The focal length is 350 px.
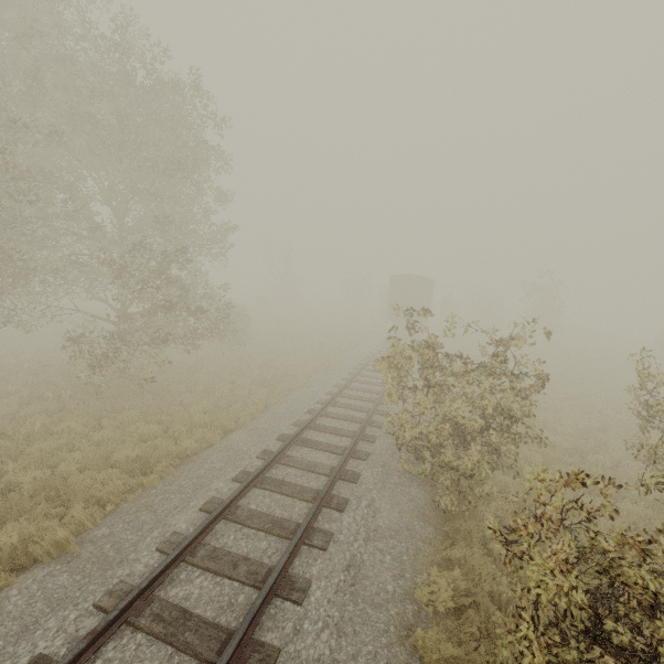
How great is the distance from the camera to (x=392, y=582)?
5.59 metres

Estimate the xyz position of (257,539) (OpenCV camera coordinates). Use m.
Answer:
(-1.26, 3.51, 6.04)

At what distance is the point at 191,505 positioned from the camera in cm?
677

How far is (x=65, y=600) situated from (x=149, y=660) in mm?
1701

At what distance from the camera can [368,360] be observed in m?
18.5

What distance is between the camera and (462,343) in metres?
29.6

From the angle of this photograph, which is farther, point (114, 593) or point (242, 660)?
point (114, 593)

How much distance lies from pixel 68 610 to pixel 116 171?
468 inches

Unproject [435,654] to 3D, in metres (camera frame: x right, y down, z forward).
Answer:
(1.24, 3.87, 4.33)

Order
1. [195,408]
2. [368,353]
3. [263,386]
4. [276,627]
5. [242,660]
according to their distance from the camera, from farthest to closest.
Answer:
1. [368,353]
2. [263,386]
3. [195,408]
4. [276,627]
5. [242,660]

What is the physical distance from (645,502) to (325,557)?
854 cm

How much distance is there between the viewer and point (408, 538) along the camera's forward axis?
6577mm

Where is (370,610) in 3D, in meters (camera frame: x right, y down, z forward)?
(0.54, 3.95, 5.10)

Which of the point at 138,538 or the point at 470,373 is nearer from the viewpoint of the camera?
the point at 138,538

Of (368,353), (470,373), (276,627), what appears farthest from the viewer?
(368,353)

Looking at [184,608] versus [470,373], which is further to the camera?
[470,373]

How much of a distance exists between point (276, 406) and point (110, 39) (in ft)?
40.9

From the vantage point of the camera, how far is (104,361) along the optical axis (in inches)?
441

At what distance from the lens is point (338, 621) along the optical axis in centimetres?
487

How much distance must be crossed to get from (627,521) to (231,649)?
820 cm

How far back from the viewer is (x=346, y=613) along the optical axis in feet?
16.5

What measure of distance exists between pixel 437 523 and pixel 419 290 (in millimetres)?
22821

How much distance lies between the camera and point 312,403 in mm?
12479
